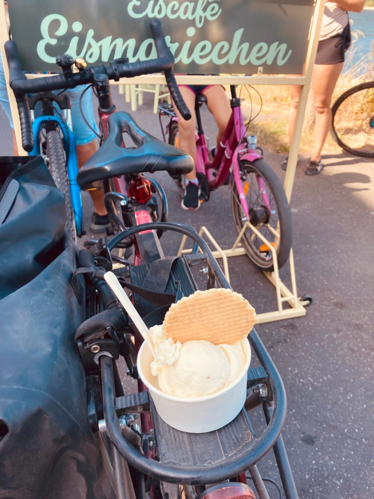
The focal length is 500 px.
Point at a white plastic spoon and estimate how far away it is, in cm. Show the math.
Location: (130, 309)
Endpoints: (107, 272), (154, 356)
Apparent size = √((154 − 107)² + (356 − 272)²) = 96 px
Actual size ≈ 7.9 cm
Depth = focal length × actual size / apparent size = 500 × 7.9 / 96 = 41.1 cm
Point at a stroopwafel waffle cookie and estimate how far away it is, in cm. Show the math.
Location: (209, 318)
Endpoints: (163, 321), (255, 314)
Apparent size = √((255 − 163)² + (321 − 314)²) = 92 px
Actual size ≈ 7.6 cm
Depth = focal length × actual size / apparent size = 500 × 7.6 / 92 = 41.3 cm
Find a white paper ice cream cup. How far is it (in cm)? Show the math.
Location: (195, 406)
Endpoints: (149, 391), (242, 406)
Apparent size = √((242 − 149)² + (406 − 391)²) = 94 px
Actual size ≈ 7.6 cm
Depth = focal length × actual size / apparent size = 500 × 7.6 / 94 = 40.4 cm
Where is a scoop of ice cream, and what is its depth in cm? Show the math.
Location: (194, 364)
Endpoints: (153, 361), (241, 369)
Apparent size = √((241 − 153)² + (369 − 361)²) = 88 px
Actual size ≈ 7.2 cm
Depth = focal length × actual size / apparent size = 500 × 7.2 / 88 = 40.9 cm
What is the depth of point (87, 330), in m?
0.445
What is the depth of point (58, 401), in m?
0.398
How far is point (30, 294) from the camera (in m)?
0.436
